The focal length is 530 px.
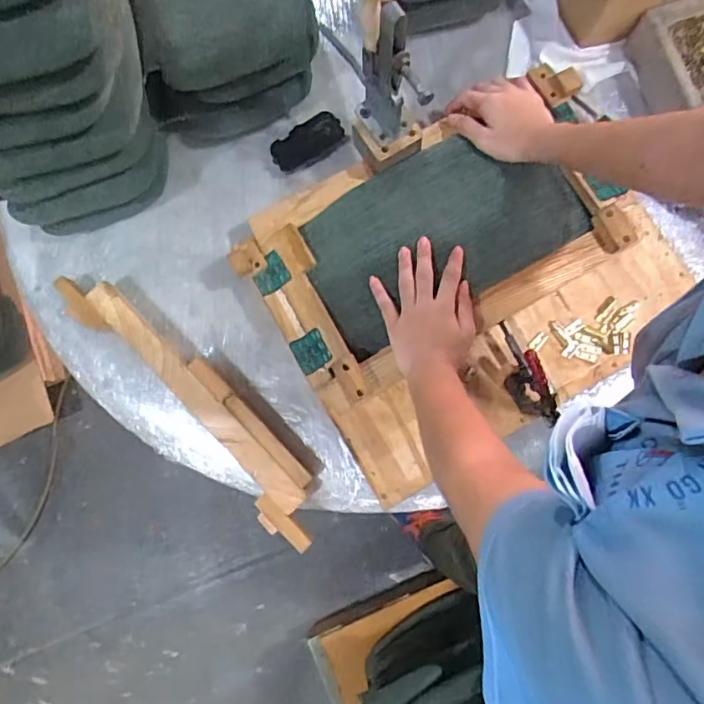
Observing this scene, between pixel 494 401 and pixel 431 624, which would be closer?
pixel 494 401

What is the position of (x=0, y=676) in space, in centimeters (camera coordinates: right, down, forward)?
(-94.2, 87.0, 141.3)

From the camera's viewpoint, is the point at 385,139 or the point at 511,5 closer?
the point at 385,139

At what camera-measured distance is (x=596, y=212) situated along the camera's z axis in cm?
70.1

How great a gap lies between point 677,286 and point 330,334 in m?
0.482

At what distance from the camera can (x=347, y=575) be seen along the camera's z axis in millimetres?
1457

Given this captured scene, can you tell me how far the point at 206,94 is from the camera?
69.0cm

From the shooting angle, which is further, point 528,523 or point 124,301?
point 124,301

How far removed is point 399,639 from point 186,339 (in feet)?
2.912

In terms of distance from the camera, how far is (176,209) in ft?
2.528

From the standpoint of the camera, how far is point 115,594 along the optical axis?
145.9cm

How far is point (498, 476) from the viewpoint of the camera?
1.310ft

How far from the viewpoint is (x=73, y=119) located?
55.4cm

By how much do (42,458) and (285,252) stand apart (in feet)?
4.050

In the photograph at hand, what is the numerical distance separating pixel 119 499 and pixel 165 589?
0.282 meters

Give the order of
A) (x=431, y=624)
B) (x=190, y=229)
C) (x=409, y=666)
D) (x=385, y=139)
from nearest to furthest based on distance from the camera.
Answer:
1. (x=385, y=139)
2. (x=190, y=229)
3. (x=409, y=666)
4. (x=431, y=624)

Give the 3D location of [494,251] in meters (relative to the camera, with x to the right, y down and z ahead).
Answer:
(0.187, -0.132, 0.691)

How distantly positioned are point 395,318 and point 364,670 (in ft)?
3.063

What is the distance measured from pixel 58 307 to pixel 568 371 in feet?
2.416

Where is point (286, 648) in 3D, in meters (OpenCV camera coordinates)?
(-0.175, 0.788, 1.403)

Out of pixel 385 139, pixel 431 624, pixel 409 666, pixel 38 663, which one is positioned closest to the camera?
pixel 385 139

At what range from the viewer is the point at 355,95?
805mm

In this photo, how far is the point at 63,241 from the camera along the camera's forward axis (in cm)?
76.1
